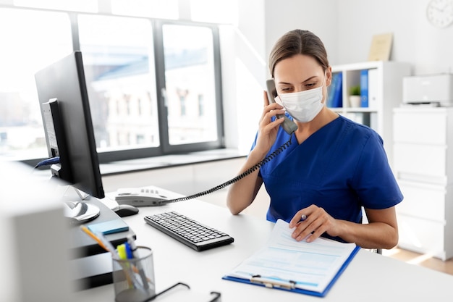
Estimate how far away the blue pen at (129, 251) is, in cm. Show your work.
Opposite edges: (127, 242), (130, 259)
Physical size across the view ≈ 3.2 cm
Size in pixels = sqrt((130 - 127)^2 + (259 - 242)^2) = 17 px
Focal length ≈ 420 px
Depth = focal length * physical size / size in pixels = 420 * 3.2 / 17 = 79.1 cm
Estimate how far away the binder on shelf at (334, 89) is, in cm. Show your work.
Opposite edges: (334, 72), (334, 107)
Physical size across the view ≈ 29.4 cm
Size in pixels = 107 - 72 = 35 px
Depth = focal length * physical size / size in pixels = 420 * 29.4 / 35 = 352.8 cm
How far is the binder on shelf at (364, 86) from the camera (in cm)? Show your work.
Opposite edges: (364, 69), (364, 107)
Physical size across the view ≈ 29.7 cm
Size in pixels = 107 - 69 = 38 px
Depth = focal length * physical size / size in pixels = 420 * 29.7 / 38 = 328.3 cm
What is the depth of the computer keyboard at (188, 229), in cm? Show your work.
Opposite edges: (146, 216), (219, 246)
Physical size across the view ≈ 23.6 cm
Size in pixels = sqrt((219 - 146)^2 + (246 - 216)^2) = 79 px
Depth = focal length * physical size / size in pixels = 420 * 23.6 / 79 = 125.5 cm
